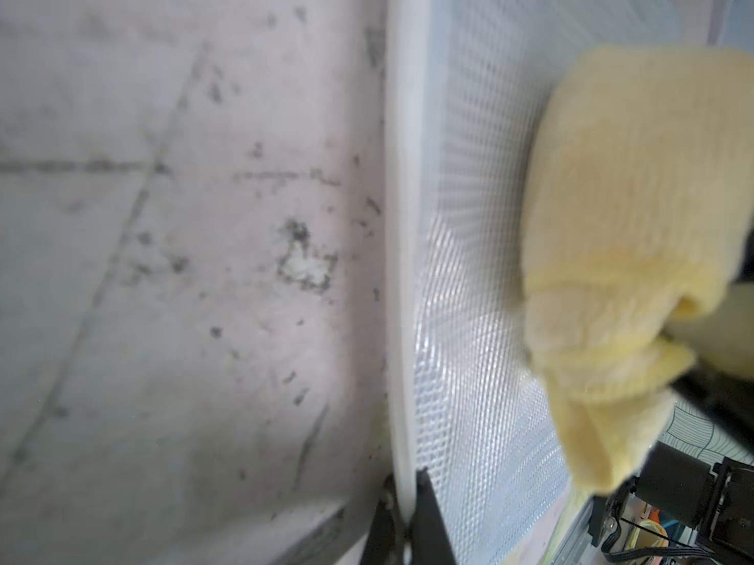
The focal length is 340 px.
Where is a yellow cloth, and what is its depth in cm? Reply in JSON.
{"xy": [653, 167], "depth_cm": 6.4}
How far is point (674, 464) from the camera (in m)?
0.342
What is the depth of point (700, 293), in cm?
6.6
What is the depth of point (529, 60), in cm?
7.7
